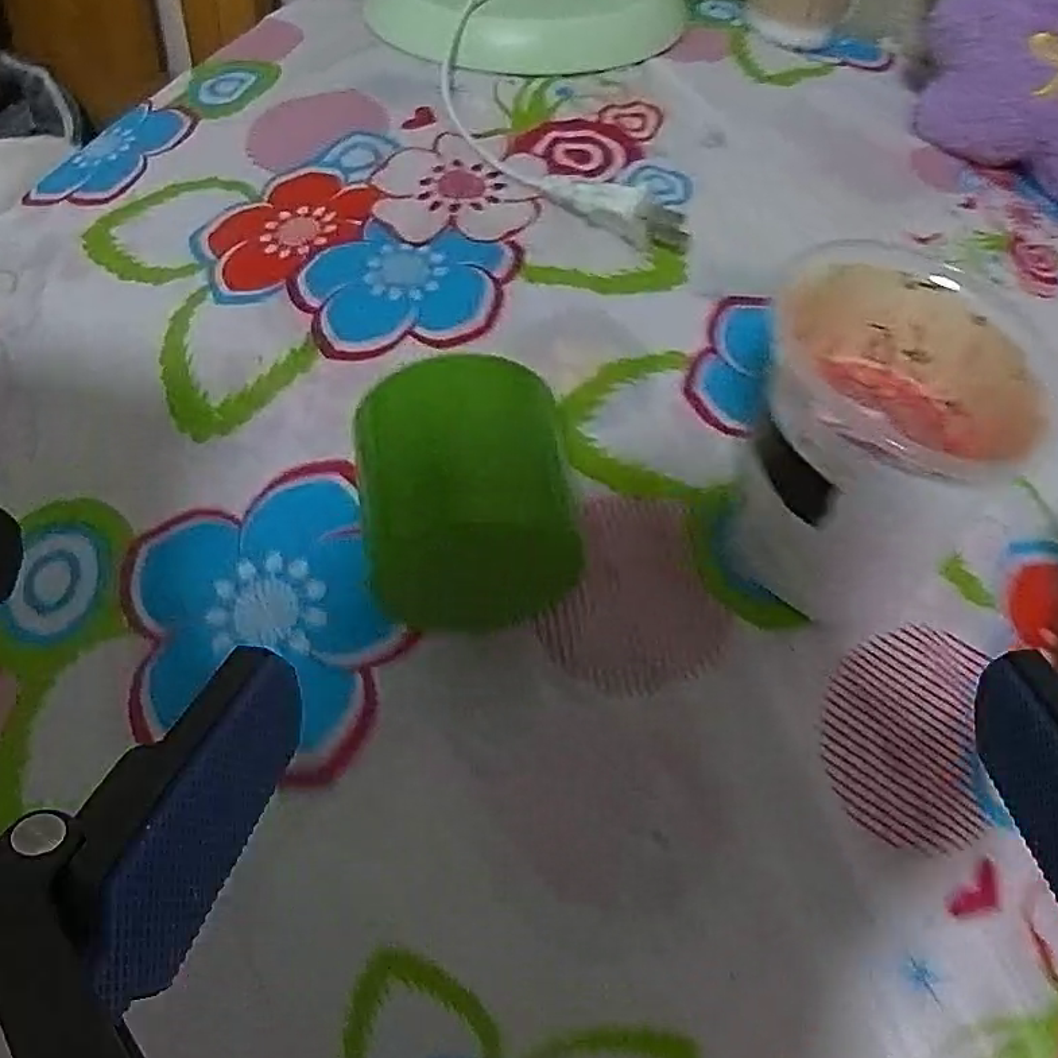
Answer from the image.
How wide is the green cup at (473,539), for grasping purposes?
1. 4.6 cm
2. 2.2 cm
1
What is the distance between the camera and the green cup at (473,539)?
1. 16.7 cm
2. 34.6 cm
1
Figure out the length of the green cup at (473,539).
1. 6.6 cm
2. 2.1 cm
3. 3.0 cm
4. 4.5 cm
1
